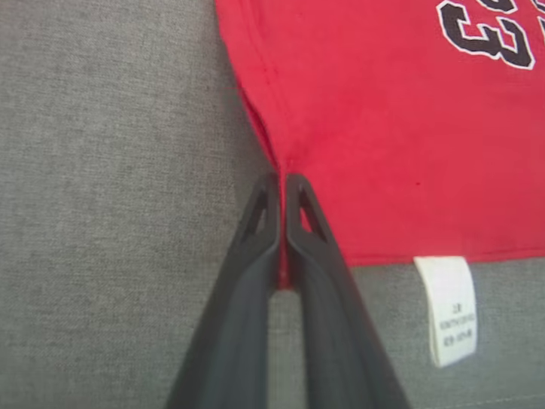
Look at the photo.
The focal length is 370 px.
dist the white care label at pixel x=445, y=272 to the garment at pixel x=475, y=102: 4.1 inches
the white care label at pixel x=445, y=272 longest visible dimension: 1.9 inches
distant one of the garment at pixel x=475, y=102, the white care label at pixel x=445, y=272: The garment
